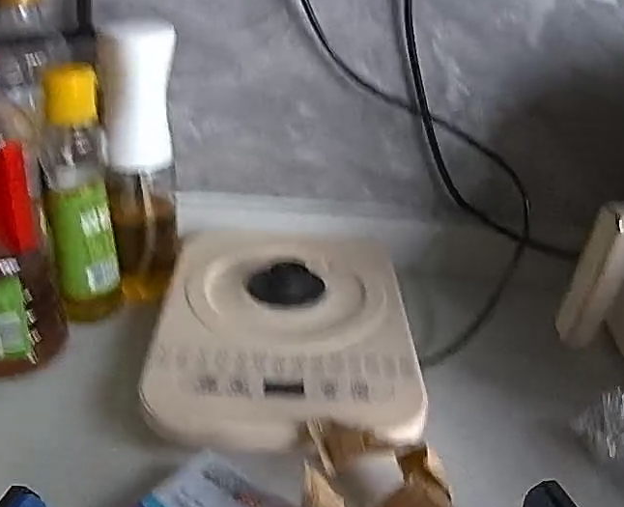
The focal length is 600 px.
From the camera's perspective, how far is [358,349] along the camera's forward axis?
0.38m

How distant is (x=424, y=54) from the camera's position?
0.45m

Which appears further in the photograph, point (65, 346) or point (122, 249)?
point (122, 249)

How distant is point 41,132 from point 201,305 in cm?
16.2

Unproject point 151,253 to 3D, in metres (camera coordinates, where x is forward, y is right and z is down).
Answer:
(0.446, -0.123, -0.001)

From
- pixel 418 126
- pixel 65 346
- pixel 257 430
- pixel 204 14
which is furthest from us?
pixel 418 126

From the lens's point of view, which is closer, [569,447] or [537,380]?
[569,447]

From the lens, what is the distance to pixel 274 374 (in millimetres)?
350

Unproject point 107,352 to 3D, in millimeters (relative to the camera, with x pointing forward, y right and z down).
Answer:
(396, -143, 67)

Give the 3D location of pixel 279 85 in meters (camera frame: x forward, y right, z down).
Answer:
(0.460, -0.025, -0.134)

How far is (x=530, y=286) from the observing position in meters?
0.53

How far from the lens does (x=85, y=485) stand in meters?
0.29

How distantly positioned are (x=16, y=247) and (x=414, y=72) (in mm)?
318

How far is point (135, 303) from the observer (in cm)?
44.8

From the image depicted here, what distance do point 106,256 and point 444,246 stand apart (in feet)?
0.93

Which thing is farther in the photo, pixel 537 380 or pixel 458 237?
pixel 458 237

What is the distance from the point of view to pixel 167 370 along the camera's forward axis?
0.34m

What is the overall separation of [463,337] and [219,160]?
9.51 inches

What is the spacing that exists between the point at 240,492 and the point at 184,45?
0.33 meters

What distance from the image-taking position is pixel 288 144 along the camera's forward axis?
0.48 m

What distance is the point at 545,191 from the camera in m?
0.51

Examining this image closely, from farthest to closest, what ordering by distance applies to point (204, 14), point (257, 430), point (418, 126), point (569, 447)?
point (418, 126)
point (204, 14)
point (569, 447)
point (257, 430)

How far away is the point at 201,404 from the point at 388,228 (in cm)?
25.1
